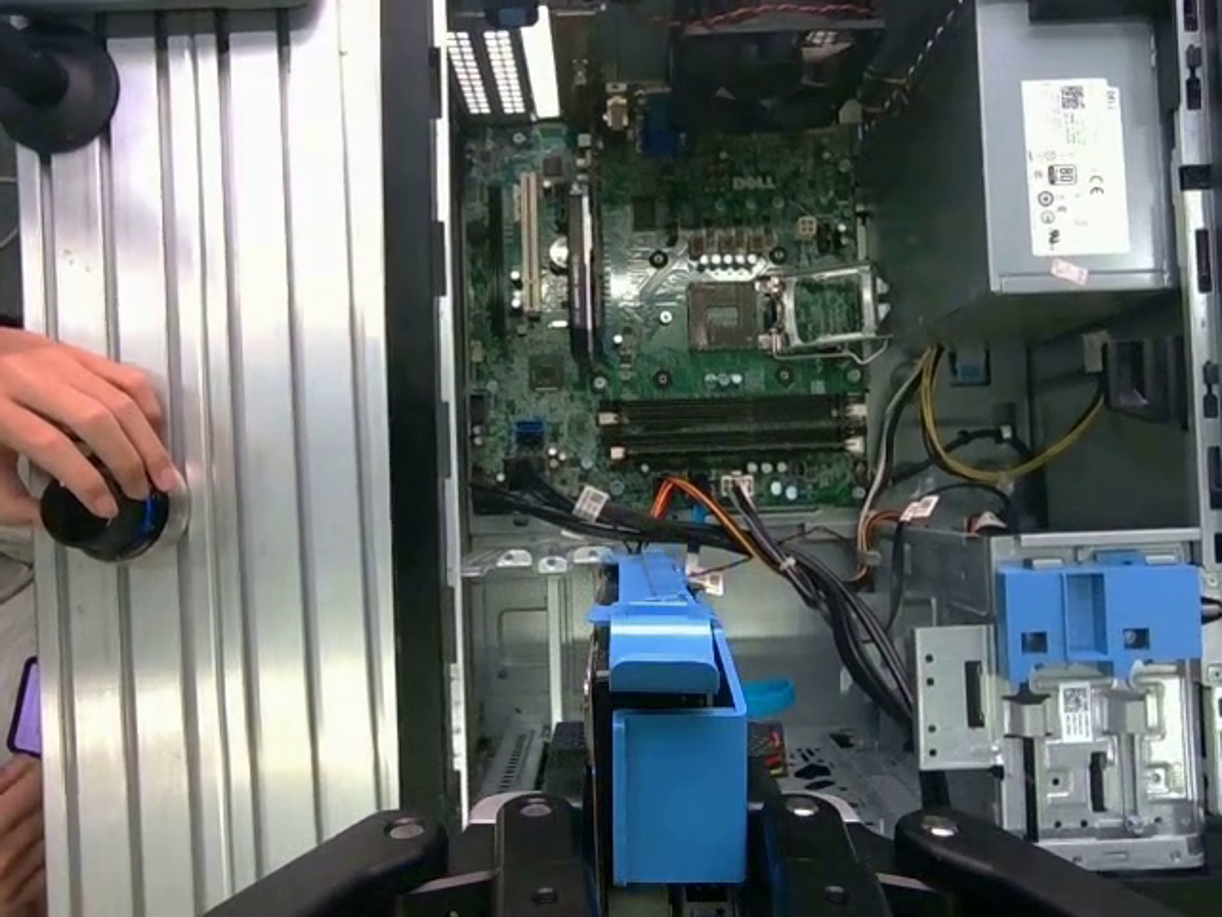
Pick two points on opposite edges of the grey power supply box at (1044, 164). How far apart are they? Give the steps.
Actual size ≈ 16.5 cm
Opposite edges: (866, 179), (1166, 155)
Size in pixels = √((1166 − 866)² + (179 − 155)²) = 301 px
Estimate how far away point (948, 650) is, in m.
0.317
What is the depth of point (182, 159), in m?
0.489
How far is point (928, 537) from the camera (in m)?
0.368
